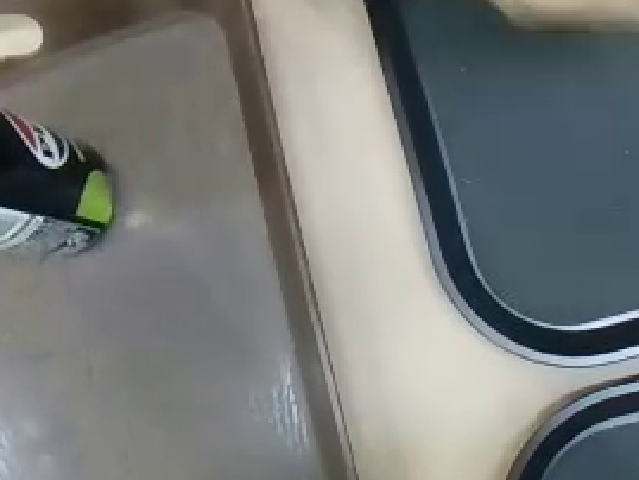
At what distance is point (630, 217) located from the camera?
33.7cm

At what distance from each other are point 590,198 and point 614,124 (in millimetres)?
33

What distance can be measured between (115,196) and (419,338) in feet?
0.482

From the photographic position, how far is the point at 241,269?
36.2cm

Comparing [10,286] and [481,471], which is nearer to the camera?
[481,471]

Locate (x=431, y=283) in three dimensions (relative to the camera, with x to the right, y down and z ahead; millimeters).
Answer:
(46, 18, 351)

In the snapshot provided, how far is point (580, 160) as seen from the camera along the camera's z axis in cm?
34.3

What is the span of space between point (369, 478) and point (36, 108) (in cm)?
22.7

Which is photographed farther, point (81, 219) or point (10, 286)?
point (10, 286)

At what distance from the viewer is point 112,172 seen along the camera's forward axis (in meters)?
0.377

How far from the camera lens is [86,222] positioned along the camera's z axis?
349mm

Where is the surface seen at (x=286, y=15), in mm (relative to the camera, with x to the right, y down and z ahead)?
(-15, -99, 371)

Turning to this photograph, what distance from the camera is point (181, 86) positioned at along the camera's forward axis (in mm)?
375

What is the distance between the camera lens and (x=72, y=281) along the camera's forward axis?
0.376 meters

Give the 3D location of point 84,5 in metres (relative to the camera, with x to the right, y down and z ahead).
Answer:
(-0.107, -0.108, 0.374)

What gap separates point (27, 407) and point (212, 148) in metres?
0.145

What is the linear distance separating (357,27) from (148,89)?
0.096 m

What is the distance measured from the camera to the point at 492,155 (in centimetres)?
34.9

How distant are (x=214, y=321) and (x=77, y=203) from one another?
7.7 cm

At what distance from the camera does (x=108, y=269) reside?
1.225ft
